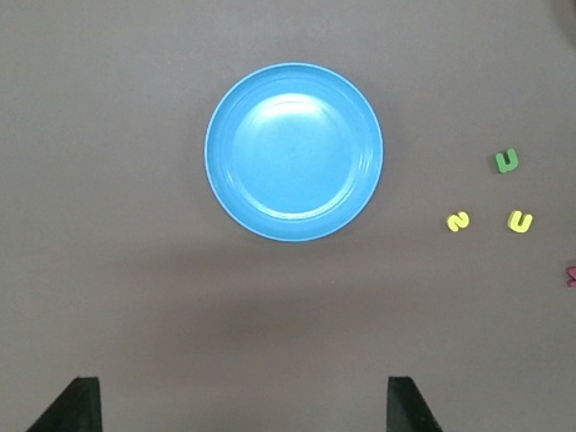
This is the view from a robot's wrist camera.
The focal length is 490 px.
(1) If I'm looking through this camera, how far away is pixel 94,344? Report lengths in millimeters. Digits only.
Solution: 594
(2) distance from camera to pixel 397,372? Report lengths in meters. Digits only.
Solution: 0.612
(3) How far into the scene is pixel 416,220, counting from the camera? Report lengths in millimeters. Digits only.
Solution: 580
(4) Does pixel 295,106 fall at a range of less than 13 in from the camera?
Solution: No
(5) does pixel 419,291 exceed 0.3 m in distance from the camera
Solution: Yes
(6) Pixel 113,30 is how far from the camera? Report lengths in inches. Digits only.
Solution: 20.9
